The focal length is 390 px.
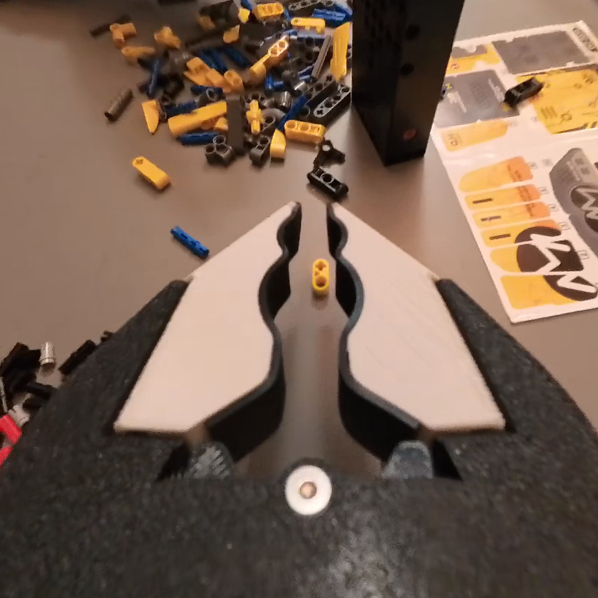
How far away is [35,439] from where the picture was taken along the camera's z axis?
0.223ft

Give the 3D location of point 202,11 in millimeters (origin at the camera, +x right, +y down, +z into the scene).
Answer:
(-70, -210, 257)

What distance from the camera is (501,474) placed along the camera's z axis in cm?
6.1

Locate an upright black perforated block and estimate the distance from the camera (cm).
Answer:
(403, 24), 13.0 cm

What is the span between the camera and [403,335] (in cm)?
8.2

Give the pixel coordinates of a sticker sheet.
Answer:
(583, 173)

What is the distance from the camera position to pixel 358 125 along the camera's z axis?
0.215 meters

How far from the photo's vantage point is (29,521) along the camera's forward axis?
59mm

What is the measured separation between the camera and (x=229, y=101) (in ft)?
0.668

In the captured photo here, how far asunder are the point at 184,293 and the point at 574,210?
192 millimetres

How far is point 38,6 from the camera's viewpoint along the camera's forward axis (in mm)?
292

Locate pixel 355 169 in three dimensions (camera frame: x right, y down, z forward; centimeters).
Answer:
(3.2, -7.3, 20.4)

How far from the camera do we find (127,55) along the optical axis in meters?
0.247

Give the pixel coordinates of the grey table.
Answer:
(8, 233)
